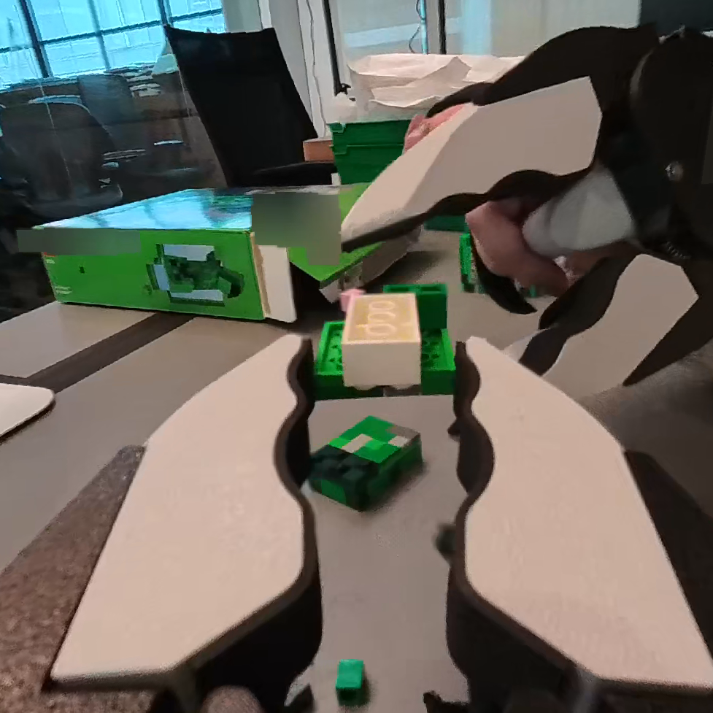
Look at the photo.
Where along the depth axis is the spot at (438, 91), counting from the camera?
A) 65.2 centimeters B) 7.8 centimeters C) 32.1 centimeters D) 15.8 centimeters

A)

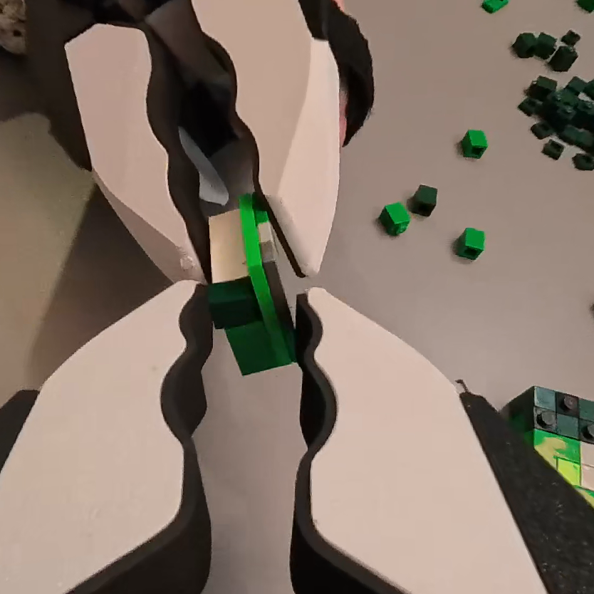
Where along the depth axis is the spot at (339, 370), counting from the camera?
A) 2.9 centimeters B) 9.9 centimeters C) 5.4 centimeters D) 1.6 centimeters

B)

